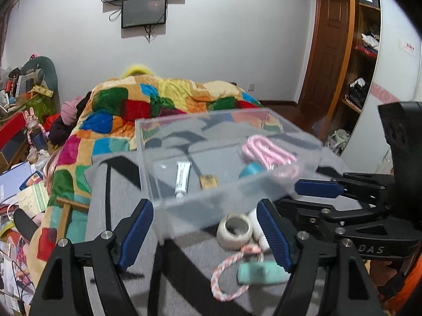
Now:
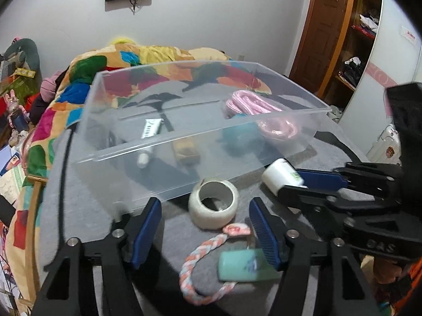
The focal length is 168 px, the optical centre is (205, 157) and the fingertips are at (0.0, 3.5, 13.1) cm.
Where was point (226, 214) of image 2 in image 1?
[244, 238]
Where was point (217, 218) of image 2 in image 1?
[237, 241]
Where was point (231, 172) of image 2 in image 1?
[246, 206]
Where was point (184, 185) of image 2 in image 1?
[212, 218]
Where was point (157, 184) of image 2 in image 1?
[192, 217]
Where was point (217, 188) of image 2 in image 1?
[238, 221]
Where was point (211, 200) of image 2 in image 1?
[233, 229]
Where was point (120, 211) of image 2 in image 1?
[165, 237]
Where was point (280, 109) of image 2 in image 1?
[287, 153]
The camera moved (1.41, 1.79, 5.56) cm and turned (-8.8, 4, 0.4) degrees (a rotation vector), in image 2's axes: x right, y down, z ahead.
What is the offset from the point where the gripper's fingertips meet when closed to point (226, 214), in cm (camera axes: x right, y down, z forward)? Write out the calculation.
Same point in image 1: (244, 238)
Lens distortion: too large to triangulate
Depth ≈ 11.3 cm
Right of the camera ≈ 1.5 cm
Down from the camera ≈ 4.0 cm
From the fingertips = (right, down, depth) − fingertips = (1.5, 4.0, 11.3) − (0.0, 3.5, 13.1) = (1.5, 0.5, -1.8) cm
Between the fingers? yes
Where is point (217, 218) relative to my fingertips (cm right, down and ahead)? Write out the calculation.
Same point in image 1: (237, 241)
Lens distortion: too large to triangulate
Depth ≈ 11.3 cm
Right of the camera ≈ 0.8 cm
Down from the camera ≈ 4.3 cm
From the fingertips = (right, down, depth) − fingertips = (0.8, 4.3, 11.3) − (0.0, 3.5, 13.1) = (0.8, 0.8, -1.8) cm
Between the fingers? yes
